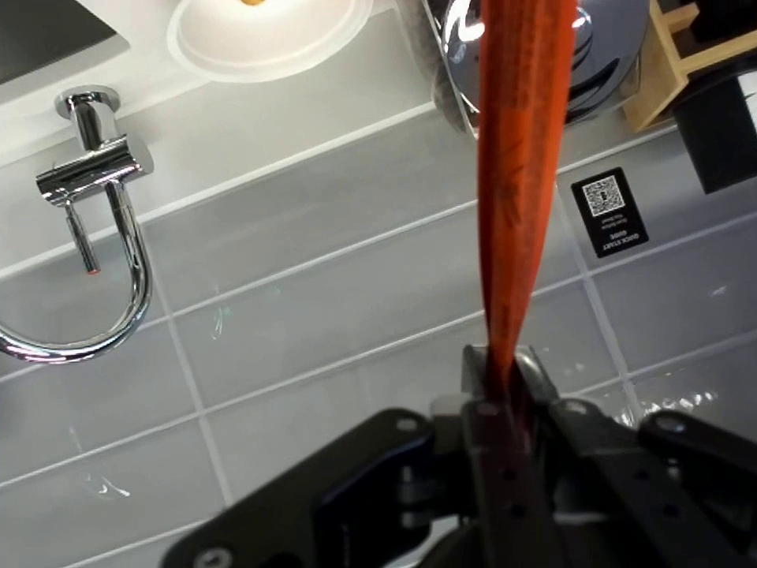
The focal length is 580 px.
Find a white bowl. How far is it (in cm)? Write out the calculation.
Position in the image: (237, 42)
Endpoints: (167, 41), (349, 41)
Apparent span = 349 - 167 = 182 px
Real span ≈ 14.3 cm
Depth = focal length · real span / apparent span = 580 · 14.3 / 182 = 45.6 cm
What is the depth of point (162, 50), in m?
0.489
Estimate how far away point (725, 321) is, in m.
0.486
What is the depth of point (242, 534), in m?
0.085
